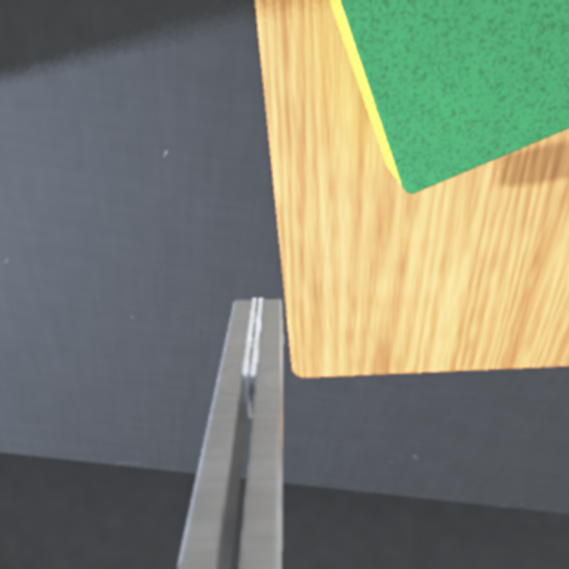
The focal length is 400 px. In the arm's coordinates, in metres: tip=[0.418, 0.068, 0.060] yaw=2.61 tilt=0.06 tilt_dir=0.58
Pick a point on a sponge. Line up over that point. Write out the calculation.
Sponge: at (494, 73)
Going straight down, the gripper lands at: (273, 208)
Gap right in the picture ≈ 0.074 m
Gap up in the picture ≈ 0.056 m
Picture right, in the arm's axes = (cos(yaw), sin(yaw)) = (cos(2.61), sin(2.61)) = (-0.862, 0.507)
Picture up, in the arm's axes = (-sin(yaw), cos(yaw)) = (-0.507, -0.862)
Move = gap right × picture right + gap up × picture up = 0.074 × (-0.862, 0.507) + 0.056 × (-0.507, -0.862) = (-0.092, -0.011) m
Goal = tip + move = (0.418, 0.068) + (-0.092, -0.011) = (0.326, 0.057) m
Distance to move = √((-0.092)² + (-0.011)²) = 0.093 m
Lined up before moving (within 0.02 m)? 0.093 ≥ 0.02, so no
